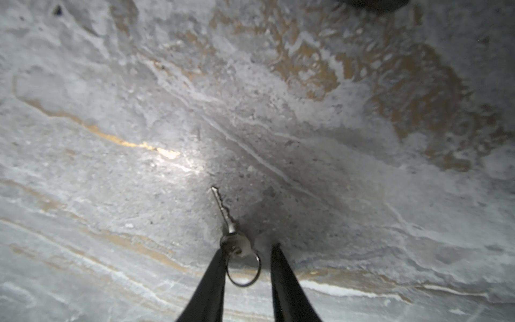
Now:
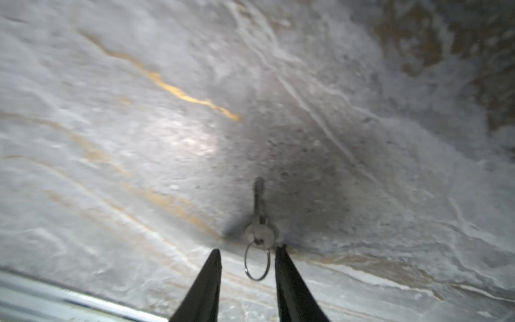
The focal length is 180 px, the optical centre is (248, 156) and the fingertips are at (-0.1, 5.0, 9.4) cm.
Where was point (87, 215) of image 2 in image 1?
[51, 264]
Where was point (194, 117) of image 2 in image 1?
[135, 160]
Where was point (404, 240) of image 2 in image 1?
[357, 248]
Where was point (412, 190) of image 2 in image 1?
[349, 200]
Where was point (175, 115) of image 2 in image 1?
[117, 160]
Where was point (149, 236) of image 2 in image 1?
[115, 276]
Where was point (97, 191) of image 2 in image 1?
[57, 239]
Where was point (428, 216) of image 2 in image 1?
[371, 222]
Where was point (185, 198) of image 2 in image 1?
[142, 235]
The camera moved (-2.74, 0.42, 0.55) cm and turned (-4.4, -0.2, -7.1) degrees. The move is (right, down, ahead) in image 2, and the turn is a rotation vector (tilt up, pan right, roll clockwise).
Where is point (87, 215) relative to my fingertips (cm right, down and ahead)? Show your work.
Same point in image 1: (51, 264)
Lens distortion: small
Without the rotation = (51, 264) rotated by (4.4, 0.2, 7.1) degrees = (49, 222)
Disparity in x = 49 − 87 = -38 px
Pixels from centre = 49 − 248 = -199 px
Depth = (focal length × move right − pixels from centre × move ahead) / disparity = (180 × (-2.74) − (-199) × 0.55) / (-38) = (-493.2 − (-109.45)) / (-38) = -383.75 / (-38) = 10.1 cm
Right of the camera ≈ -9.0 cm
Down from the camera ≈ 3.1 cm
Offset = (right, down, depth) − fingertips = (-9.0, 3.1, 10.1) − (-0.1, 5.0, 9.4) = (-8.9, -1.9, 0.7) cm
Would the fingertips close on that exact spot? no
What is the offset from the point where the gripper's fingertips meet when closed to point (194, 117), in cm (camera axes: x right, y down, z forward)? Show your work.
Same point in image 1: (135, 160)
Lens distortion: small
Without the rotation = (135, 160) rotated by (4.4, 0.2, 7.1) degrees = (137, 132)
Disparity in x = 137 − 194 = -57 px
Pixels from centre = 137 − 248 = -111 px
Depth = (focal length × move right − pixels from centre × move ahead) / disparity = (180 × (-2.74) − (-111) × 0.55) / (-57) = (-493.2 − (-61.05)) / (-57) = -432.15 / (-57) = 7.6 cm
Right of the camera = (x − centre x) × depth / focal length = (194 − 248) × 7.6 / 180 = -2.3 cm
Down from the camera = (y − centre y) × depth / focal length = (117 − 156) × 7.6 / 180 = -1.6 cm
Offset = (right, down, depth) − fingertips = (-2.3, -1.6, 7.6) − (-0.1, 5.0, 9.4) = (-2.2, -6.6, -1.8) cm
Would the fingertips close on that exact spot? no
